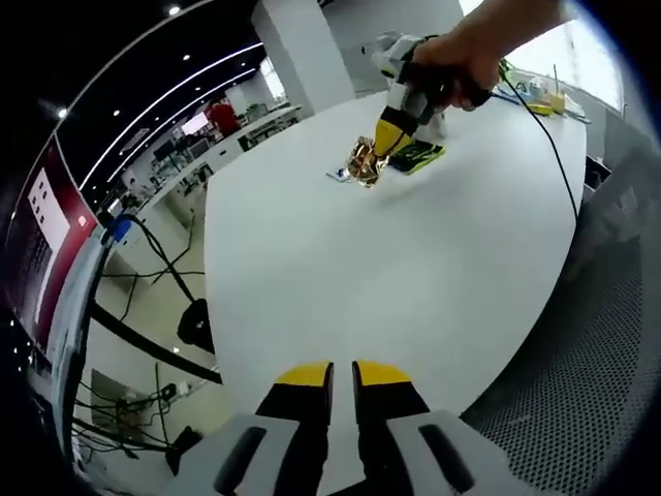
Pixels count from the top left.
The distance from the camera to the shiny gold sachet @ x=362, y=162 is 25.8 centimetres.
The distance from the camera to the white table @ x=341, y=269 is 23.7 centimetres.
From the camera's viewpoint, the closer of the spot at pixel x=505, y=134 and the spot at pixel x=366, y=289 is the spot at pixel x=366, y=289.
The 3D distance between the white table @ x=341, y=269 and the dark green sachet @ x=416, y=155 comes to 26.5 centimetres.
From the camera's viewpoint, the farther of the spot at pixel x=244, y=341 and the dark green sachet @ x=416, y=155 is the dark green sachet @ x=416, y=155.
